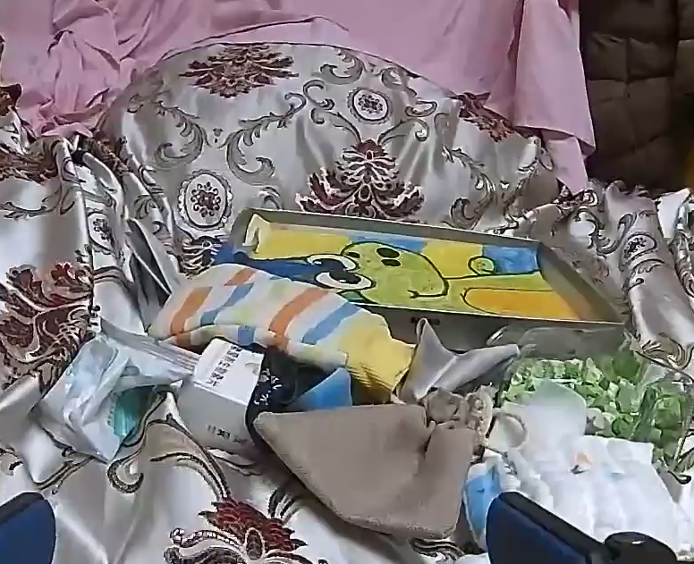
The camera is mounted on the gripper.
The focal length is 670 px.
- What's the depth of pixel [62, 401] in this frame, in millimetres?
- 320 millimetres.
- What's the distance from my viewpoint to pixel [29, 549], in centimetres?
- About 11.1 centimetres.
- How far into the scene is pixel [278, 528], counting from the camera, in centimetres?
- About 28.2 centimetres from the camera.
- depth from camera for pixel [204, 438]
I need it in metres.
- Estimated at 0.354 metres.
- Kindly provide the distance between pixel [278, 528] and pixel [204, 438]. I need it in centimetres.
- I get 9.0 centimetres.
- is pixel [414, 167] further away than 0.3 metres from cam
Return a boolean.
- True
